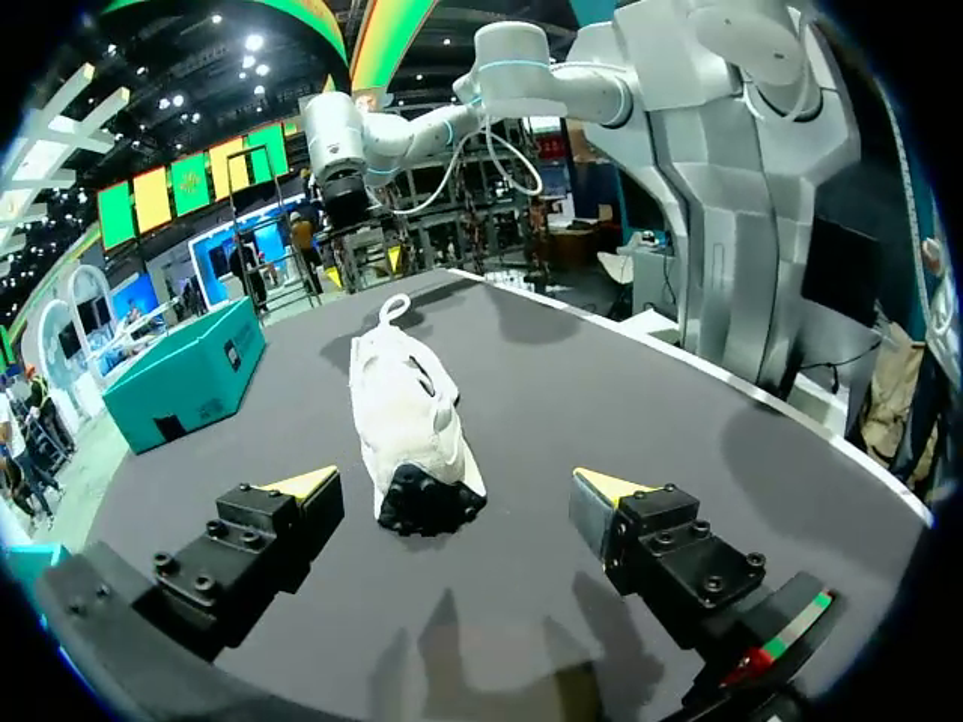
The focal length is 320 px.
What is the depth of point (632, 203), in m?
1.13
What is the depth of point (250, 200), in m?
1.86
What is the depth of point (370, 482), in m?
0.27
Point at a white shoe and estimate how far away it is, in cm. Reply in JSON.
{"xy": [429, 489], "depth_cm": 18.6}
